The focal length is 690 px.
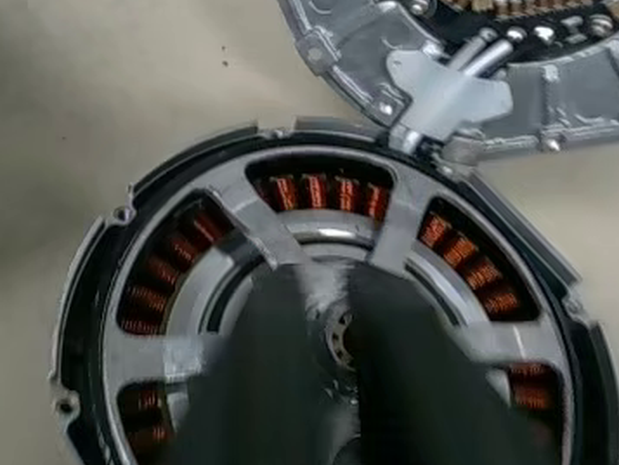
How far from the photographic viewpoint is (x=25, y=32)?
167mm

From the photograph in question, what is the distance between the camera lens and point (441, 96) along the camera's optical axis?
0.430 ft

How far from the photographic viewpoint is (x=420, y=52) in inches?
5.06

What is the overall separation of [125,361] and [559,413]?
69 mm

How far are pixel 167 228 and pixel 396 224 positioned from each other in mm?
41

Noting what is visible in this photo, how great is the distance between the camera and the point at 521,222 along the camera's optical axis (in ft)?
0.43

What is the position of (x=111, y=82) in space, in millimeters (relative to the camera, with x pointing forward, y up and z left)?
(165, 37, 49)

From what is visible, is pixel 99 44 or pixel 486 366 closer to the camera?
pixel 486 366

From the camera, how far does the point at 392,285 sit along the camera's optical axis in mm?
94

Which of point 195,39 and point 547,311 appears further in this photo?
point 195,39

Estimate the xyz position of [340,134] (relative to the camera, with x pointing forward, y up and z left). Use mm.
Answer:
(134, 19, -6)

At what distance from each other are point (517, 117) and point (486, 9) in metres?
0.02

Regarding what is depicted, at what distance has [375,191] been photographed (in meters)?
0.13

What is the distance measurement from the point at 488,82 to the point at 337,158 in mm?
31

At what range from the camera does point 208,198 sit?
0.392 ft

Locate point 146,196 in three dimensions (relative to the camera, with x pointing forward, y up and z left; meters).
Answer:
(0.118, 0.006, 0.028)

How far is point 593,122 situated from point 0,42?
13.6 centimetres

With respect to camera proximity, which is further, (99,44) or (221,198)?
(99,44)

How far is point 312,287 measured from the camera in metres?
0.11

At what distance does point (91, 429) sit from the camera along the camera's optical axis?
101 millimetres

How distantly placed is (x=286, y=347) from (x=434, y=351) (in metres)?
0.02
